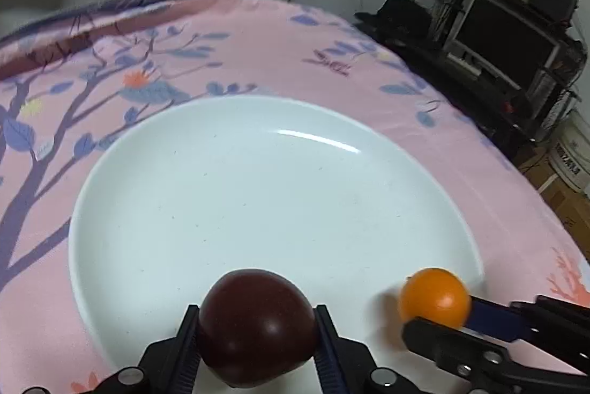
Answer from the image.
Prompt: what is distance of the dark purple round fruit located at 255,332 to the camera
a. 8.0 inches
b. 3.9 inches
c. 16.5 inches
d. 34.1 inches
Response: b. 3.9 inches

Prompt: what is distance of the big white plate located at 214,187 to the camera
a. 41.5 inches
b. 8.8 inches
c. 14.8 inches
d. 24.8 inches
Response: b. 8.8 inches

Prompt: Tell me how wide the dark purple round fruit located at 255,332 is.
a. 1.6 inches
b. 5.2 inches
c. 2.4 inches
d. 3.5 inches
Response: a. 1.6 inches

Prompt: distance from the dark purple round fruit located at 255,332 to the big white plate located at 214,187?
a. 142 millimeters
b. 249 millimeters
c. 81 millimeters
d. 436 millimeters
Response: a. 142 millimeters

